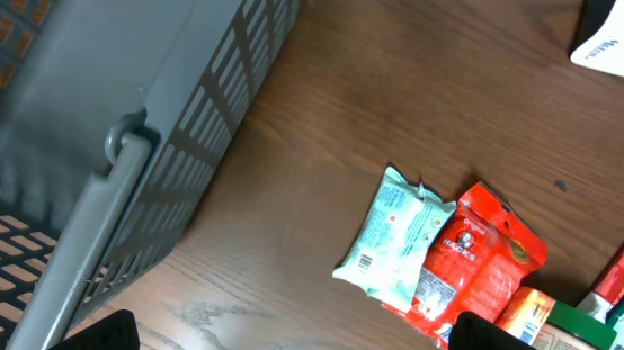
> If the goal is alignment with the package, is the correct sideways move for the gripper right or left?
right
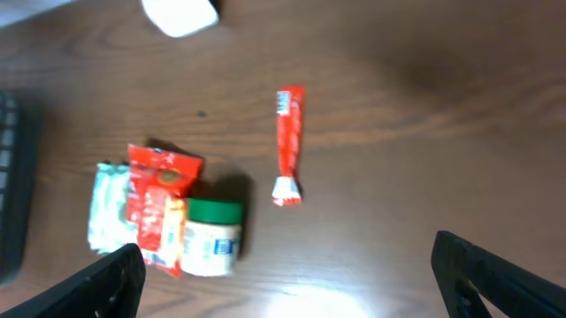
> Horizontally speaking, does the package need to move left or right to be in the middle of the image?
right
